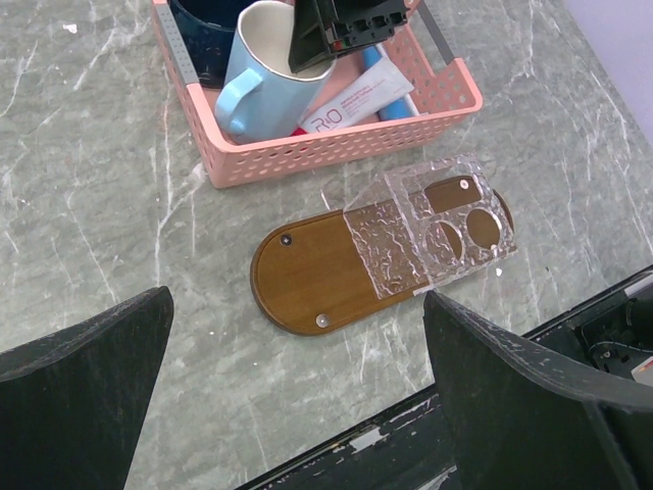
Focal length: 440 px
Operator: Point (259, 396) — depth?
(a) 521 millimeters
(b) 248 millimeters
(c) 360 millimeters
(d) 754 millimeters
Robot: c
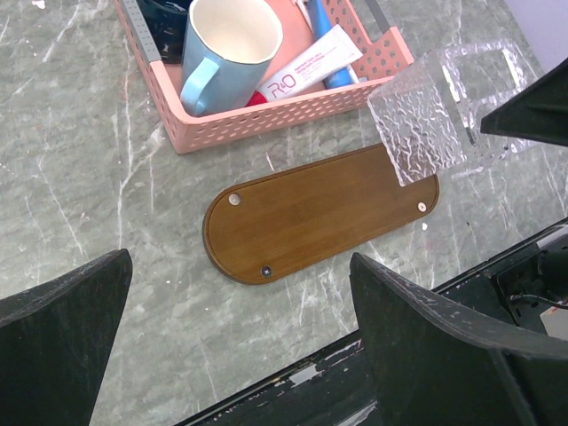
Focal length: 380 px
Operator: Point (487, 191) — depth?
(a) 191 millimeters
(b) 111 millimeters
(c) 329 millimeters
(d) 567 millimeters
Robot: d
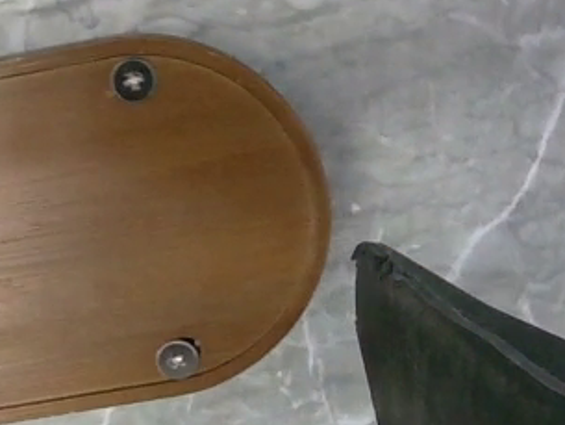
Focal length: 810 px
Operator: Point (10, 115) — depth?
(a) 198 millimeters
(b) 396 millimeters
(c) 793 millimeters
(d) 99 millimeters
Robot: a
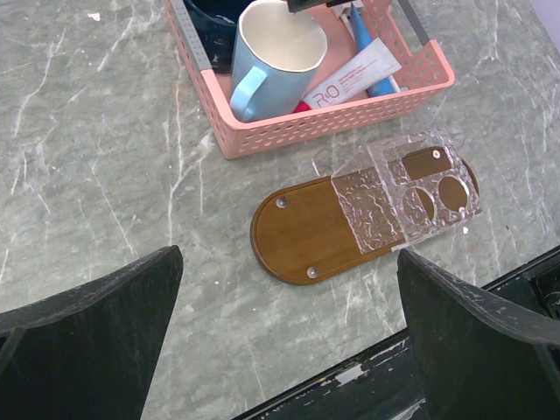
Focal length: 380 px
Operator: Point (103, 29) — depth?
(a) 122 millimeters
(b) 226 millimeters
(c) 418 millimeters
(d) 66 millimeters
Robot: c
